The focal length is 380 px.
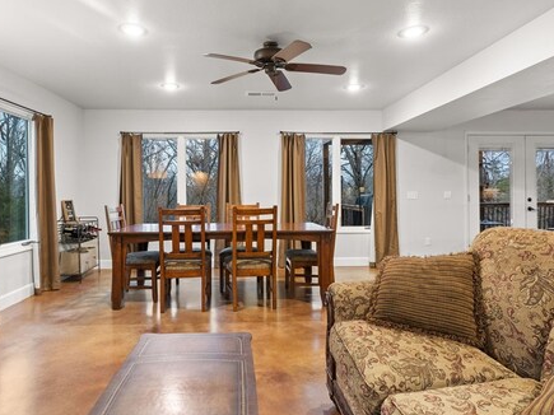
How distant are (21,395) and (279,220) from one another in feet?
13.3

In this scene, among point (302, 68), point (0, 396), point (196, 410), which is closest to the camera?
point (196, 410)

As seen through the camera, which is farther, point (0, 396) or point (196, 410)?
point (0, 396)

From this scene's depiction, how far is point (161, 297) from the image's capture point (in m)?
3.58

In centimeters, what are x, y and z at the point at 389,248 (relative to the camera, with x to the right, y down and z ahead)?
(169, 62, 594)

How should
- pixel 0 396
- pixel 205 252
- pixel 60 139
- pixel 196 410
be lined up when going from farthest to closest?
pixel 60 139
pixel 205 252
pixel 0 396
pixel 196 410

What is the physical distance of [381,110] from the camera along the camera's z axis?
5.94 m

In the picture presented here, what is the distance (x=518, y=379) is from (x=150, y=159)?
5276mm

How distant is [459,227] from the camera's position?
6.20 metres

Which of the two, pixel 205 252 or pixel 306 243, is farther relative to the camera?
pixel 306 243

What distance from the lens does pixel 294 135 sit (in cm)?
574

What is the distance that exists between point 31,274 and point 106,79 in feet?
7.81

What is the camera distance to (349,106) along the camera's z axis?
18.5 feet

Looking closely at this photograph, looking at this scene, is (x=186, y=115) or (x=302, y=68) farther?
(x=186, y=115)

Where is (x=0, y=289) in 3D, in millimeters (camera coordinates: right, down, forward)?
(-2786, 825, 3618)

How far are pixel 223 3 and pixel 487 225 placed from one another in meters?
5.52

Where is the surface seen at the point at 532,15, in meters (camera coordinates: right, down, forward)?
(1.83, -1.38, 2.83)

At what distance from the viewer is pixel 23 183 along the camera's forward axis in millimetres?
4180

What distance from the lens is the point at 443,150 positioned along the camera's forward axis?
6.13 m

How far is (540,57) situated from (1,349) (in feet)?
14.8

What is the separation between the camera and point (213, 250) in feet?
18.9

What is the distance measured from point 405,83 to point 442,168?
2.13 m

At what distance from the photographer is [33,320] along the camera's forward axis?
332 cm
